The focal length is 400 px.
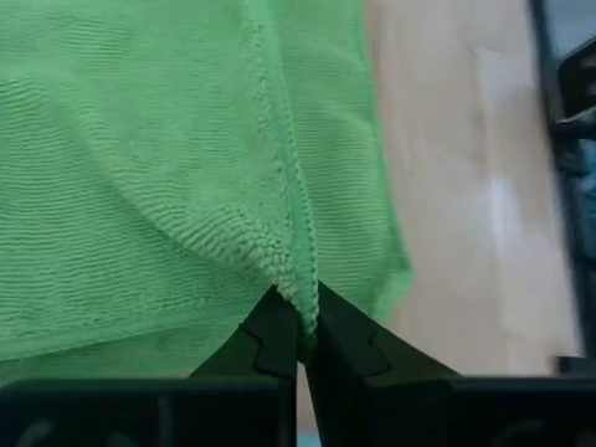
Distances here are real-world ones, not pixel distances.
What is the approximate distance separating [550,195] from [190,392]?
252 millimetres

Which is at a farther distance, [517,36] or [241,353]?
[517,36]

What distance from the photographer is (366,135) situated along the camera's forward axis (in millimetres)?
201

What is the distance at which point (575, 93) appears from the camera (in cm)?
23.5

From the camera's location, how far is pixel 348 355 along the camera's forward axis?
6.5cm

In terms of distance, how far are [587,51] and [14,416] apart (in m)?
0.295

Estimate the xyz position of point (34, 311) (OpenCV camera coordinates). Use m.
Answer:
(-0.087, 0.029, 0.124)

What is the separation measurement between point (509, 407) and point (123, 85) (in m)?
0.174

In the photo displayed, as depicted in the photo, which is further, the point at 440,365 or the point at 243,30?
the point at 243,30

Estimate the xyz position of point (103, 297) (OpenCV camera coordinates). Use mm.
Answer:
(-67, 26, 133)

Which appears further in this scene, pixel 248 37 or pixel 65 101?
pixel 248 37

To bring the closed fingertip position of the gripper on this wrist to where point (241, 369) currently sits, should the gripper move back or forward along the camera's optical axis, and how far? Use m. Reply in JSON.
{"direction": "back", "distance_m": 0.051}

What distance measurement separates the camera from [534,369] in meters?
0.193

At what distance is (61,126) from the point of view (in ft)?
0.480

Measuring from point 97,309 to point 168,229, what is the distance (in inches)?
1.45

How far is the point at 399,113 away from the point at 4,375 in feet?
0.673

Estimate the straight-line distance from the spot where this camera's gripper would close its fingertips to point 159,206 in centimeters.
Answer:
6.9

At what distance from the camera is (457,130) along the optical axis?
22.7 centimetres

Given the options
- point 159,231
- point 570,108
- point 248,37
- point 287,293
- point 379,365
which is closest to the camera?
point 379,365

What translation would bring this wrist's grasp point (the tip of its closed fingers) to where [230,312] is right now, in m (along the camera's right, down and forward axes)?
(-0.024, 0.012, 0.033)

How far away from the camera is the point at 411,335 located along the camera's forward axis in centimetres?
17.7

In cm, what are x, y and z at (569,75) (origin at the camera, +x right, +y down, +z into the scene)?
(15.3, -8.4, 24.1)

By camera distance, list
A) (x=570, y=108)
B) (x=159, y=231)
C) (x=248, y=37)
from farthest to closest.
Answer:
(x=570, y=108) > (x=248, y=37) > (x=159, y=231)

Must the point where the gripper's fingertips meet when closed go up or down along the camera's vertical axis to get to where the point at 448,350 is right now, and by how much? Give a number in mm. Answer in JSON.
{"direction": "down", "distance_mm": 35}

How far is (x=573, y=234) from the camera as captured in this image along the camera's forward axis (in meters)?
0.231

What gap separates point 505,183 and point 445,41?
93 millimetres

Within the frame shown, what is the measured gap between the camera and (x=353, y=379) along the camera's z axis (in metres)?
0.063
